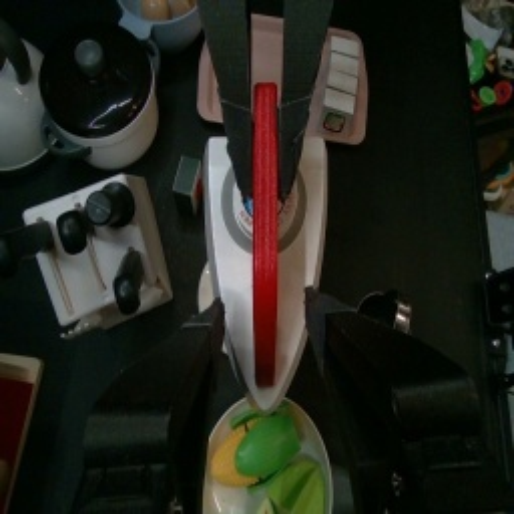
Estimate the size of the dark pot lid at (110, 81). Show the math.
True size ≈ 10.0 cm
Edges: (41, 81), (151, 81)
Size in pixels = 151 - 41 = 110 px
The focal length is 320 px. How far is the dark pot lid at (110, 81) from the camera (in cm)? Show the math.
Depth = focal length * true size / size in pixels = 320 * 10.0 / 110 = 29.1 cm
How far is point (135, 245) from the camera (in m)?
0.223
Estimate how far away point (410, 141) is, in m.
0.388
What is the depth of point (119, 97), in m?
0.300
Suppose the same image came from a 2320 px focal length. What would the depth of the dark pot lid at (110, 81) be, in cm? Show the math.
Depth = focal length * true size / size in pixels = 2320 * 10.0 / 110 = 210.9 cm
